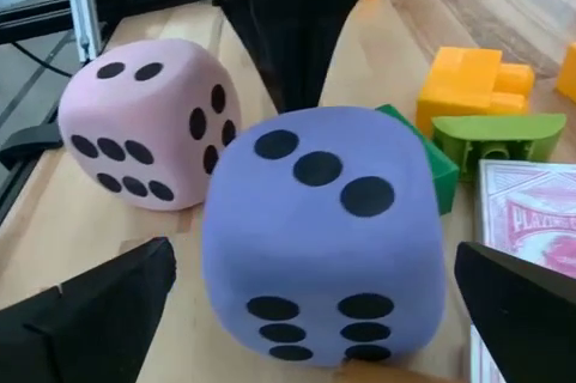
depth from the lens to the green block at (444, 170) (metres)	0.19
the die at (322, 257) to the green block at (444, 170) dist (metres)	0.11
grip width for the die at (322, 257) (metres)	0.07
